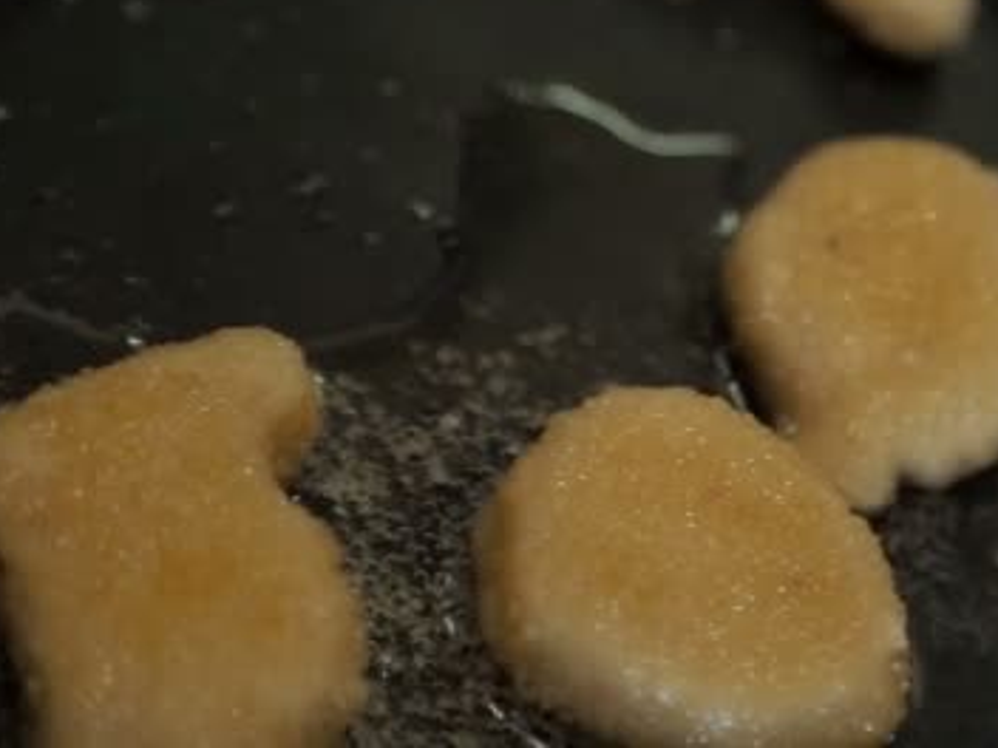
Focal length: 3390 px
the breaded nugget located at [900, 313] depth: 40.9 cm
